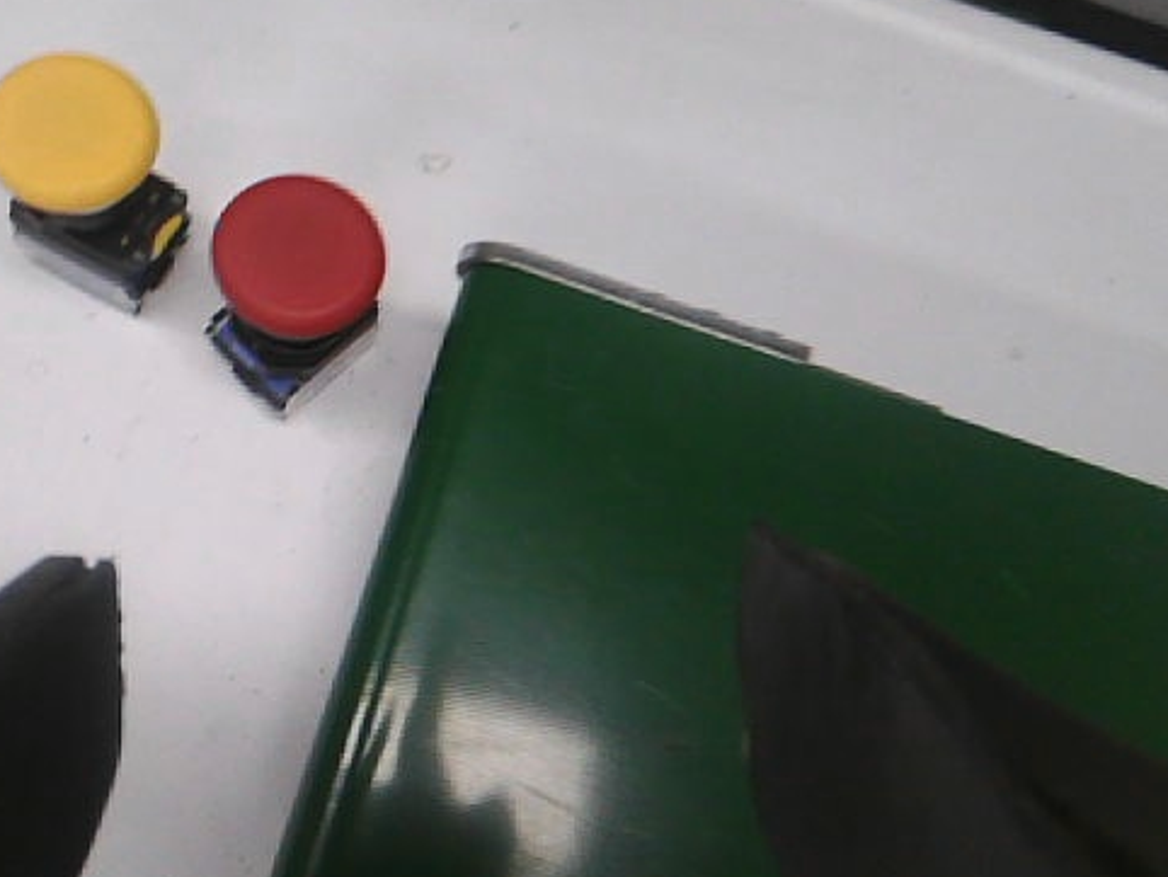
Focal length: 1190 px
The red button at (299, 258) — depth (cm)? Somewhere near 26.0 cm.
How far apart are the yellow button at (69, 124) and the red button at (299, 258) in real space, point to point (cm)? ~5.9 cm
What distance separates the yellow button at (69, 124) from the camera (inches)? Depth: 10.4 in.
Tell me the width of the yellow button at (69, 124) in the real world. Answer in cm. About 3.7 cm across.
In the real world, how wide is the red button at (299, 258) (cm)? I'd estimate 3.7 cm.
